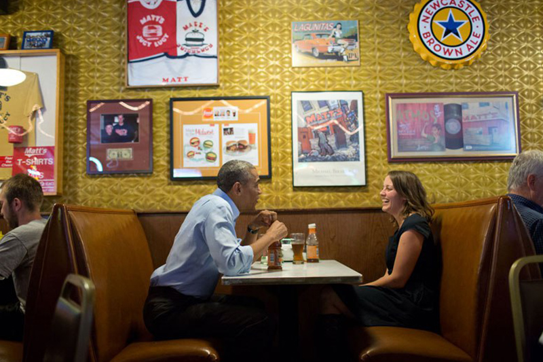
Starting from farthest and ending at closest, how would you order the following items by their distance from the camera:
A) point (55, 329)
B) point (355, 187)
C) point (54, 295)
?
point (355, 187) > point (54, 295) > point (55, 329)

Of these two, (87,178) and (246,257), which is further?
(87,178)

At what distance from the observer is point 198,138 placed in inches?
142

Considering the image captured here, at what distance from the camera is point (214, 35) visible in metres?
3.68

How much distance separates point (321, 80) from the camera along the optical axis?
3.66 m

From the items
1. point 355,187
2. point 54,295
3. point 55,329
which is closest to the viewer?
point 55,329

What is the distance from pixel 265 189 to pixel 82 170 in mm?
1504

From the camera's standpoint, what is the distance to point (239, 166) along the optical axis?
260 centimetres

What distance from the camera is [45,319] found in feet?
6.54

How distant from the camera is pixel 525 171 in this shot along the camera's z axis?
2.59 metres

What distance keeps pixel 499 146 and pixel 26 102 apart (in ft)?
12.7

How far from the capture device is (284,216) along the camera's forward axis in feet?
11.2

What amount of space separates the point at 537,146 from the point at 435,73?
1.02 metres

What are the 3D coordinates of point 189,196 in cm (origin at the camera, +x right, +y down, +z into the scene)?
(-66, 13, 357)

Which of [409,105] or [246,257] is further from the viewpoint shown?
[409,105]

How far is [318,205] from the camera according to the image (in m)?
3.54

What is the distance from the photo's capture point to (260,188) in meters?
3.55

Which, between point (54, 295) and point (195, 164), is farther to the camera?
point (195, 164)

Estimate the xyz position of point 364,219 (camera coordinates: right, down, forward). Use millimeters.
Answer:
(706, 295, 3393)

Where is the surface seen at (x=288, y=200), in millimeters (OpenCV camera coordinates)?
(138, 152, 3555)

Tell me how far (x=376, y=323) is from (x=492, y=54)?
256cm

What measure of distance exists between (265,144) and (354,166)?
73 centimetres

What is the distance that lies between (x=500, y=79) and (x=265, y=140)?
6.60 ft
